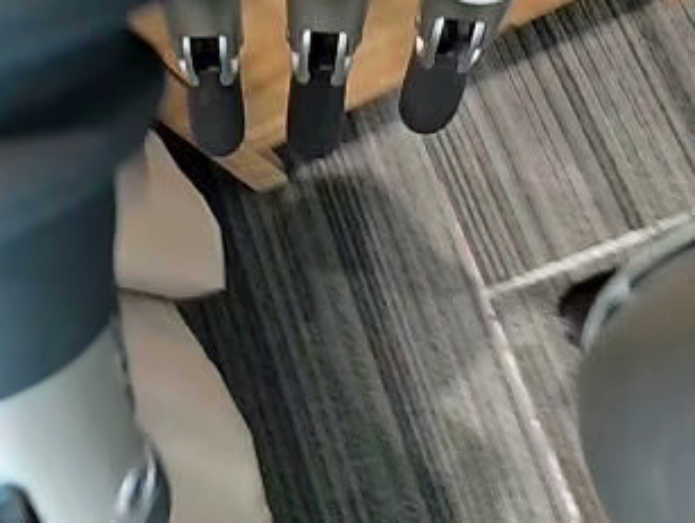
How far does the spot at (438, 302) lie from the point of view of this shot?
Its depth is about 0.631 meters.
Give the depth of the spot at (148, 501) relative to the camera.
The camera is 0.100 meters from the spot at (148, 501).
what's the real distance the spot at (560, 390) to the spot at (365, 318)
About 0.172 meters.
How much distance lies between the spot at (438, 302) and the spot at (569, 59), point to point?
Just about 0.235 meters.
Distance of the spot at (555, 404) from the lens?
Looks like 0.593 meters.
Report the point-to-point distance between the spot at (555, 404) and the spot at (607, 146).
Close to 0.217 meters.
